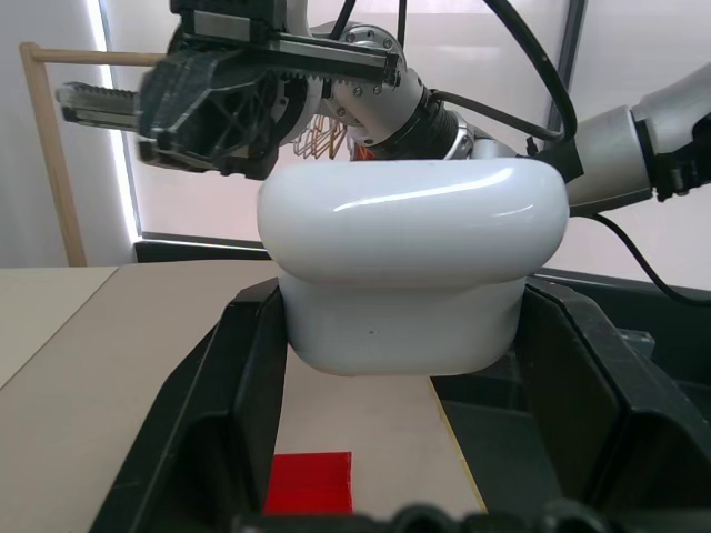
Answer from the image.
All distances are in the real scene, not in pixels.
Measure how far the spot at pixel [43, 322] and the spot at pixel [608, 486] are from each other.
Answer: Somewhere around 57.0 centimeters.
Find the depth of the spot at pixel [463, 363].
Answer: Roughly 9.3 centimeters from the viewpoint.
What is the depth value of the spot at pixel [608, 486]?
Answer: It's roughly 6.5 centimeters from the lens.
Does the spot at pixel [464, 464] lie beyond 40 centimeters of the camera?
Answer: no
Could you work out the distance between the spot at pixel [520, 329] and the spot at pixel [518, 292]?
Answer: Roughly 1.1 centimeters in a straight line.
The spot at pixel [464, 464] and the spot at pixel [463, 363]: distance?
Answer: roughly 23.7 centimeters
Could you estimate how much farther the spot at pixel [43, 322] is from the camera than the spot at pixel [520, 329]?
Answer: Roughly 38.9 centimeters farther from the camera.
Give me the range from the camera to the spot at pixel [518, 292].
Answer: Depth: 8.7 centimeters.
